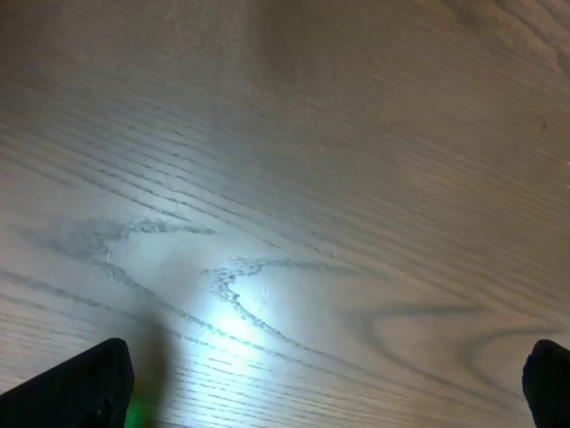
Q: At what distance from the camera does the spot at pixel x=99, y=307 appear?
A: Approximately 29.7 cm.
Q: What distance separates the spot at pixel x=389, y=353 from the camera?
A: Approximately 32.5 cm.
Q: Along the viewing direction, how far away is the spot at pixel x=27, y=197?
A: Approximately 27.2 cm.
